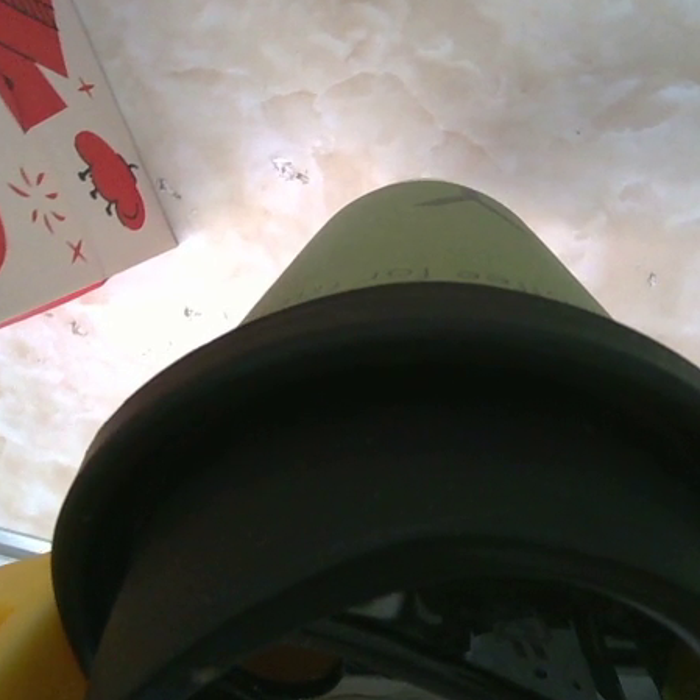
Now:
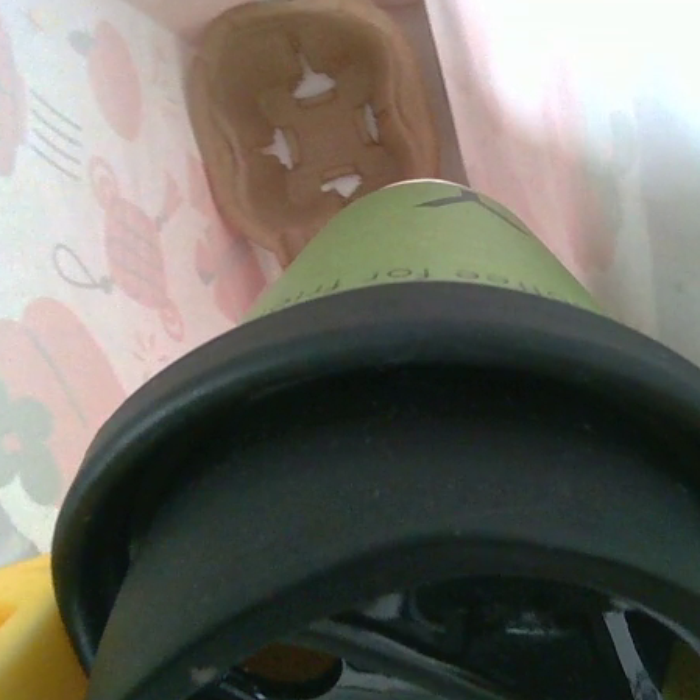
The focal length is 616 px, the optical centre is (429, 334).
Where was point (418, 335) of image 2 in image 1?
moved
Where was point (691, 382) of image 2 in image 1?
on the gripper
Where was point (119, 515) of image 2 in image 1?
on the gripper
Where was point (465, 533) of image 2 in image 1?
on the gripper
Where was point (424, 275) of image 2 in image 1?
moved
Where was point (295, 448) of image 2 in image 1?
on the gripper
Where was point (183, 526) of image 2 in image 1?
on the gripper
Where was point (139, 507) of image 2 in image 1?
on the gripper
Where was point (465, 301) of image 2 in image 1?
moved
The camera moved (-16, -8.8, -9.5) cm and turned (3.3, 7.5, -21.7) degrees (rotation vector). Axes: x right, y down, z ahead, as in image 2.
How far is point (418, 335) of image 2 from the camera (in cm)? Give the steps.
Same point in image 1: it moved, so can't triangulate
Estimated depth ≈ 5.7 cm
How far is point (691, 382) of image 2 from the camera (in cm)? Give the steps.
Same point in image 1: it moves with the camera, so can't triangulate
Estimated depth ≈ 6.1 cm
